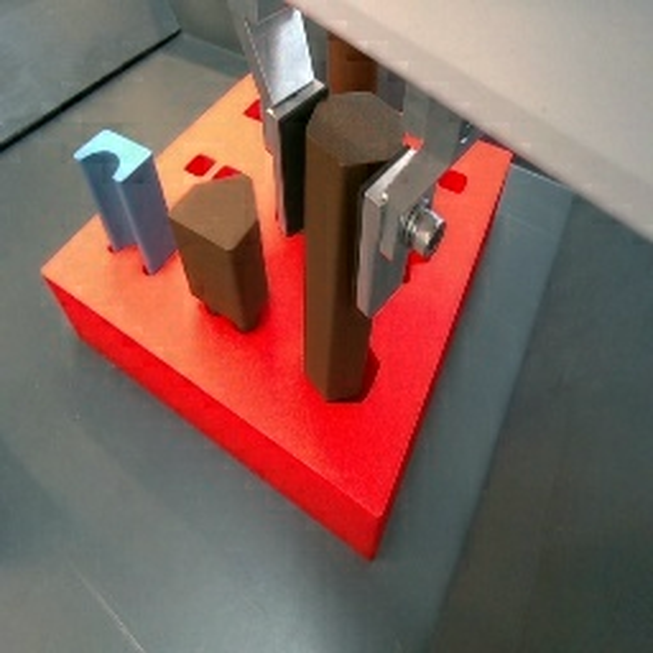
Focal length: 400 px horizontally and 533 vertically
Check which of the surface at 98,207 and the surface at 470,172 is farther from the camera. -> the surface at 470,172
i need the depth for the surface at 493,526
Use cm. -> 19.4 cm
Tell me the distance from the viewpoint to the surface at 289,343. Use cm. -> 20.9 cm
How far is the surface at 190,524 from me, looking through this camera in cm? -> 21.4 cm
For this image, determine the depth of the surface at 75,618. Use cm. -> 19.4 cm
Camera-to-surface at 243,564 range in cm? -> 20.4 cm
